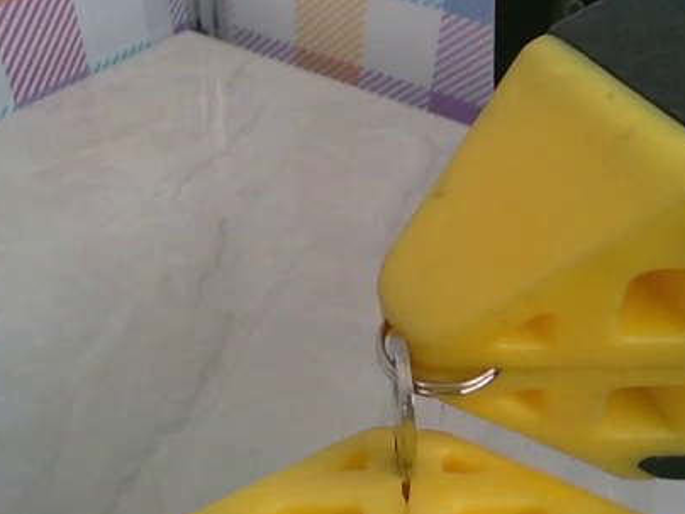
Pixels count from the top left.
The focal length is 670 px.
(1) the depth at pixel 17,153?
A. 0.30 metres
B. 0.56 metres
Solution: B
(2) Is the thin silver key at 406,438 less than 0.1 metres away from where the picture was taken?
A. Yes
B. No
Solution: A
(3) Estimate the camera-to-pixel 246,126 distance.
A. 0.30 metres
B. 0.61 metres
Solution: B
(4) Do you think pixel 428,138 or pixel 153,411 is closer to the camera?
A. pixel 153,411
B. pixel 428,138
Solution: A
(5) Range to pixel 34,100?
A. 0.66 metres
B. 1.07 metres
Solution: A
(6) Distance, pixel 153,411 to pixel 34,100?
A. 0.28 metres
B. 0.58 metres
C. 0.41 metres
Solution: C
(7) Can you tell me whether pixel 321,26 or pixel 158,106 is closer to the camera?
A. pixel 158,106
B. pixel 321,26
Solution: A
